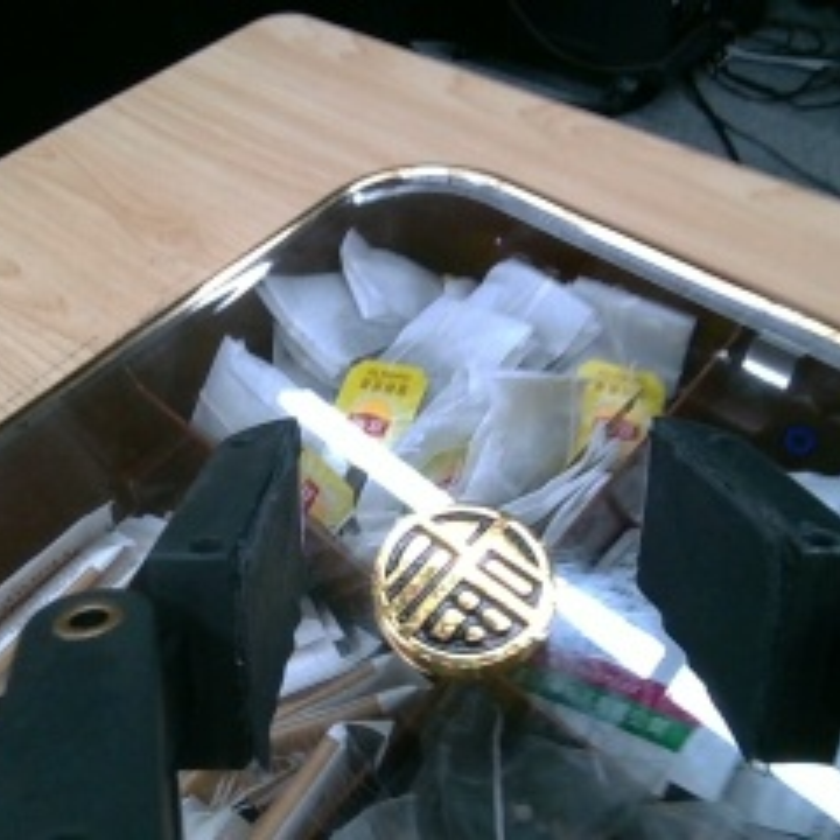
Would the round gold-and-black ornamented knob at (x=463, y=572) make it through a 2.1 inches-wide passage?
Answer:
Yes
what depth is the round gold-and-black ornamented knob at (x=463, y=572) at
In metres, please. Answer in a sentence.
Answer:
In this image, the depth of the round gold-and-black ornamented knob at (x=463, y=572) is roughly 0.140 metres.
